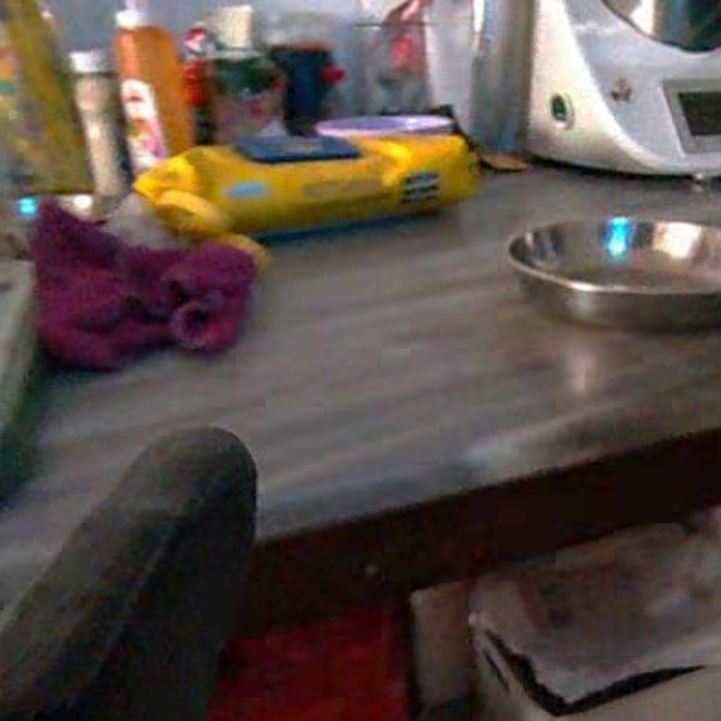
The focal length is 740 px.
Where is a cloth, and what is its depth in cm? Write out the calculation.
Pixel: (115, 300)
Endpoints: (36, 277), (239, 328)
Size in the image = sqrt((239 - 36)^2 + (328 - 277)^2) = 209 px
Physical size ≈ 10.6 cm
Distance from the camera = focal length * physical size / size in the image = 740 * 10.6 / 209 = 37.5 cm
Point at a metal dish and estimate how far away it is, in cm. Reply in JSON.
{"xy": [611, 291], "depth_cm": 37.0}
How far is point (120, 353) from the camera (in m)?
0.360
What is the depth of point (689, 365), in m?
0.351
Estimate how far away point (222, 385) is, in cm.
33.2
